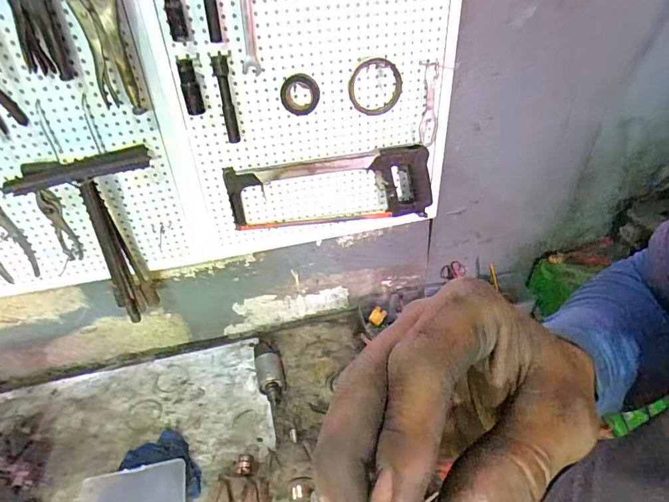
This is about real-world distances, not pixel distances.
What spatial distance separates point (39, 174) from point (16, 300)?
321mm

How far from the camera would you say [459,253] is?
3.754 feet

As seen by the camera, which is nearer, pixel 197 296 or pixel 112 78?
pixel 112 78

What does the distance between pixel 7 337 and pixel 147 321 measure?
0.907 feet

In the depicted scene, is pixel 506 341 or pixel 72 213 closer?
pixel 506 341

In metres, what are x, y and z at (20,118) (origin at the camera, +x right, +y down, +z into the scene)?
(-0.469, -0.198, 0.663)

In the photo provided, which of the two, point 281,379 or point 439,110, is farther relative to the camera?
point 281,379

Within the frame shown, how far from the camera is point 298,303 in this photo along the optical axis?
1134mm

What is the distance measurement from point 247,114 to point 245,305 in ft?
1.652

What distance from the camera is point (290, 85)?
2.362 ft

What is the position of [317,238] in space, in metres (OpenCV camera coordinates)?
(-0.037, -0.028, 0.960)

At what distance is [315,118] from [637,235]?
2.782ft

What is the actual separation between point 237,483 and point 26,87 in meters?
0.678

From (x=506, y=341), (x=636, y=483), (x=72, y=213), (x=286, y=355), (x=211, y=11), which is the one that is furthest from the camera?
(x=286, y=355)

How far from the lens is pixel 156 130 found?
28.80 inches

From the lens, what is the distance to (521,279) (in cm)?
124.4

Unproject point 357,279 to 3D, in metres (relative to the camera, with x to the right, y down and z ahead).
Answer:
(0.059, 0.074, 1.133)

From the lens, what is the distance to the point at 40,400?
95.9cm

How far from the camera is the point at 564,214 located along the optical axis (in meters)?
1.188

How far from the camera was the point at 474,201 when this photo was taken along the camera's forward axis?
105.2 cm

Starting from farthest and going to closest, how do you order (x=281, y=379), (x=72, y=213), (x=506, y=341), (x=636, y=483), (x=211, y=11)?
(x=281, y=379)
(x=72, y=213)
(x=211, y=11)
(x=636, y=483)
(x=506, y=341)

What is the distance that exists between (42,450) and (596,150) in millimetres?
1377

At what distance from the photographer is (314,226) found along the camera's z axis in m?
0.916
